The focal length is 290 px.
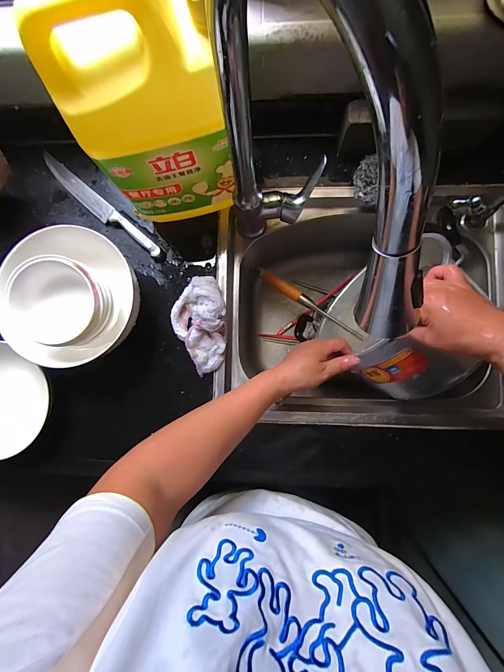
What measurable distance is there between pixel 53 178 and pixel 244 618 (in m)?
0.66

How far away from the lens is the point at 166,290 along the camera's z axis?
49.0 centimetres

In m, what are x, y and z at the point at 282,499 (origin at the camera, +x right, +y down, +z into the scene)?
(0.044, 0.233, 0.410)

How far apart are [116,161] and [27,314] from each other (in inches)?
9.25

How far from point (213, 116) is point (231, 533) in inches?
16.04

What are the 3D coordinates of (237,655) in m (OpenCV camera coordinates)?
(-0.008, 0.180, 0.162)

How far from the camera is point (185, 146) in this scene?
32.9cm

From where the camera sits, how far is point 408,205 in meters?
0.16

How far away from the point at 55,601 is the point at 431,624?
0.806ft

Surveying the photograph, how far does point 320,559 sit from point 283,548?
0.103ft

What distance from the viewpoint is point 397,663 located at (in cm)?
17.3

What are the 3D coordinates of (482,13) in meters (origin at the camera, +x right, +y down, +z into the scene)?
(0.271, -0.378, 0.337)

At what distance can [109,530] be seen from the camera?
22.1 cm

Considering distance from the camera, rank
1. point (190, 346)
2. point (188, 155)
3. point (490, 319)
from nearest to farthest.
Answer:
point (490, 319)
point (188, 155)
point (190, 346)

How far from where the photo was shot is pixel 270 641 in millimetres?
180

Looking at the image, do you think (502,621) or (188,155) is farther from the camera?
(502,621)

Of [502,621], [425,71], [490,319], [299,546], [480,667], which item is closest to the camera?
[425,71]

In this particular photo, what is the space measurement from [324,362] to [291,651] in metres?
0.29

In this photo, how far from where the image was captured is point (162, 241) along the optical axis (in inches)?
19.40

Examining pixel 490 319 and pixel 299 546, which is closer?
pixel 299 546

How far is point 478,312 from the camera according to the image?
0.29 metres

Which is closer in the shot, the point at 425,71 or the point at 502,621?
the point at 425,71

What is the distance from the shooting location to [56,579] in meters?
0.18
